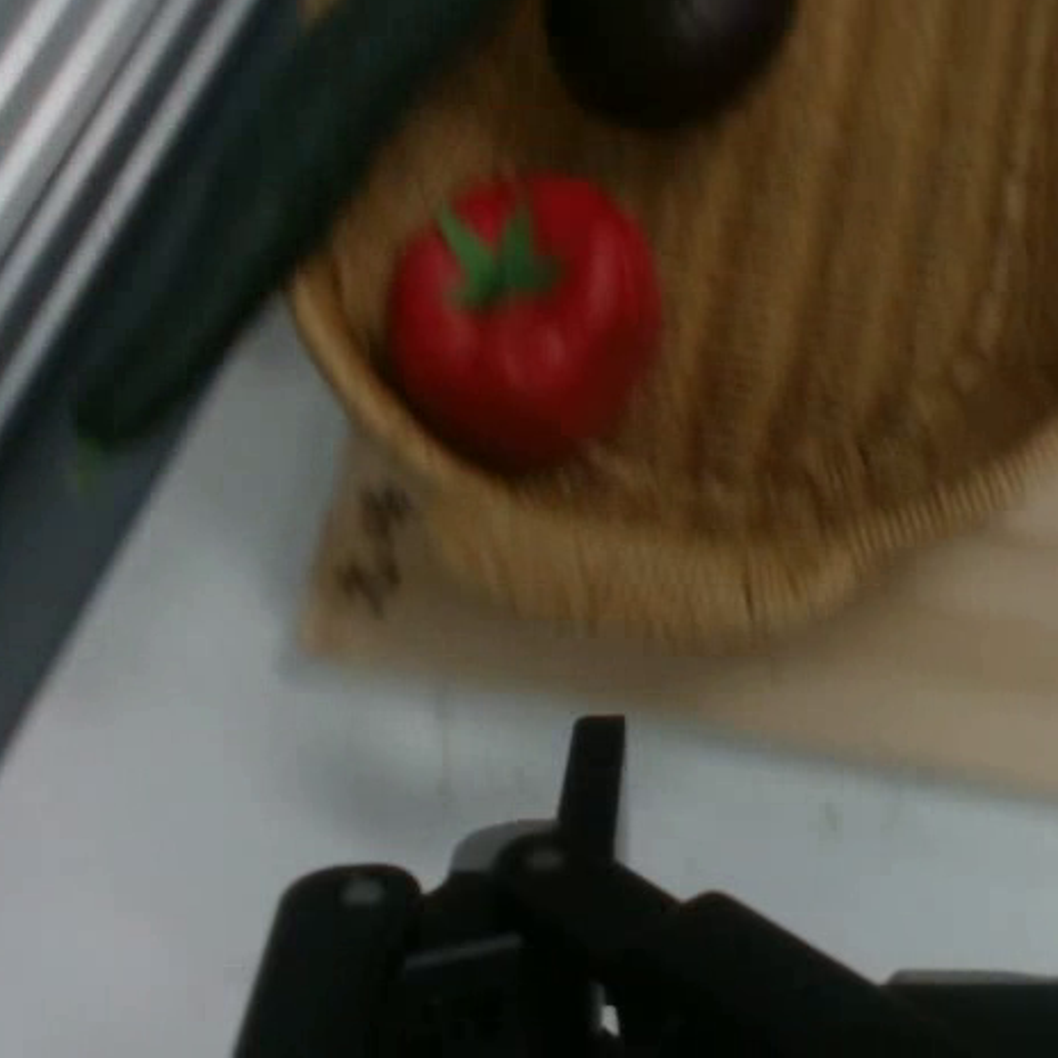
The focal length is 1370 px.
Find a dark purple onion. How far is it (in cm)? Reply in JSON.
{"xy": [666, 28], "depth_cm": 41.0}
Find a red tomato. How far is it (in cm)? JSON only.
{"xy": [525, 315], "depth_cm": 38.6}
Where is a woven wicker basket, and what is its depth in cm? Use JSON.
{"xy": [970, 306], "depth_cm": 42.8}
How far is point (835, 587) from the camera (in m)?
0.351
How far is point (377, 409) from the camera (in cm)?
36.9
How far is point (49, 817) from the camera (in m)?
0.411
